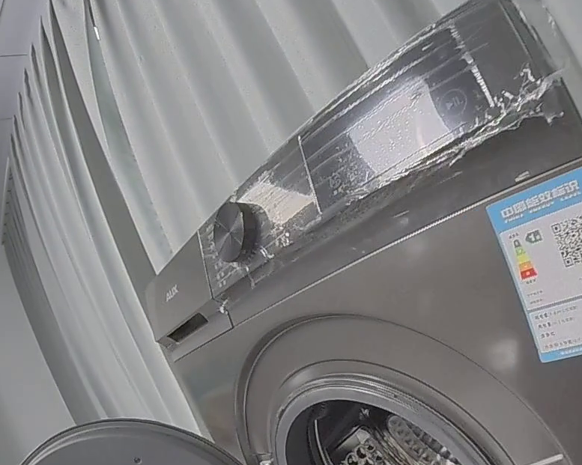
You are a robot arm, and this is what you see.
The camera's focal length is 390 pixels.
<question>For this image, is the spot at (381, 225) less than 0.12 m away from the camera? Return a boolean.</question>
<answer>False</answer>
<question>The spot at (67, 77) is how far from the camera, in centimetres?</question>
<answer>Roughly 181.7 cm from the viewpoint.</answer>
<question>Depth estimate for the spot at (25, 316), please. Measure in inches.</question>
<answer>Depth: 153.8 in.</answer>
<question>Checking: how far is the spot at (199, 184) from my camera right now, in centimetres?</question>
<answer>Around 133.3 cm.</answer>
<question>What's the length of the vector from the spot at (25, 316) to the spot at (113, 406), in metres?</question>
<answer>I get 2.658 m.</answer>
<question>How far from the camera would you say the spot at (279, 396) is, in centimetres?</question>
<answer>About 42.8 cm from the camera.</answer>
